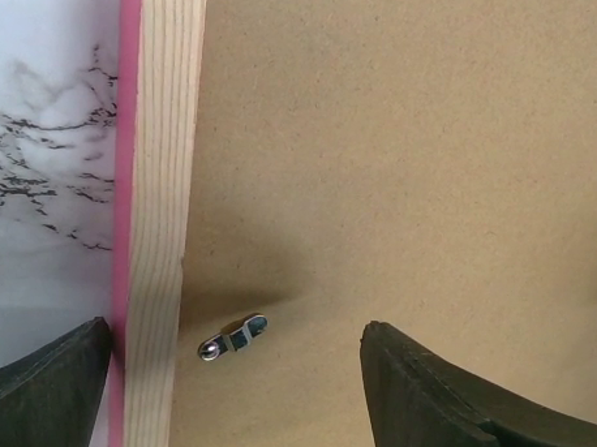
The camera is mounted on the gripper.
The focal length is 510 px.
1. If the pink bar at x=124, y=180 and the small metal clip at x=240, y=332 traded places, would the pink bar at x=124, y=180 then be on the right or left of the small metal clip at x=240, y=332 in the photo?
right
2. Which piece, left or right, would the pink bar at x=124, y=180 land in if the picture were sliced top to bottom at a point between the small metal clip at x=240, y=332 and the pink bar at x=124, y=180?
left
